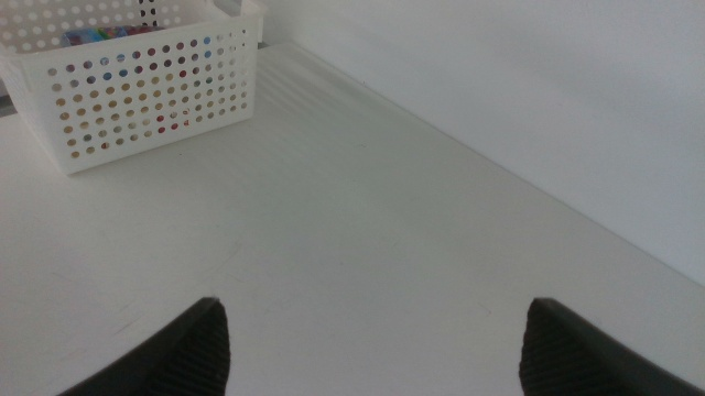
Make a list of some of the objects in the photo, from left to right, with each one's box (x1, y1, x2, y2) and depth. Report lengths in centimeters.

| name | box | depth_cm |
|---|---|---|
| white plastic basket | [0, 0, 263, 174] | 49.1 |
| colorful snack package | [61, 25, 164, 47] | 61.6 |

